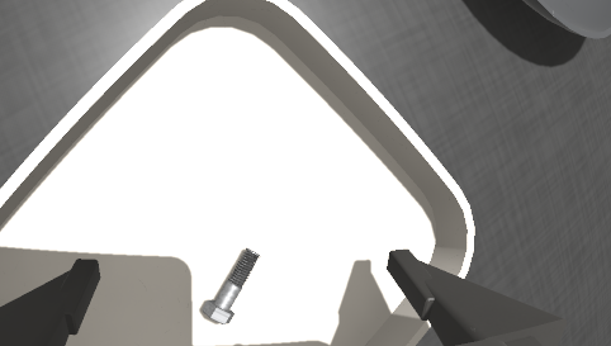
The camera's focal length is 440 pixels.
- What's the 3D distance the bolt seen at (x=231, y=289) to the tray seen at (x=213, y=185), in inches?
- Roughly 1.4 in.
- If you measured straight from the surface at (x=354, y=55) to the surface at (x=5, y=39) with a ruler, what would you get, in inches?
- The distance is about 5.1 in.
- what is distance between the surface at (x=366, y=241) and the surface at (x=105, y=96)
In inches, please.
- Roughly 4.2 in in a straight line.
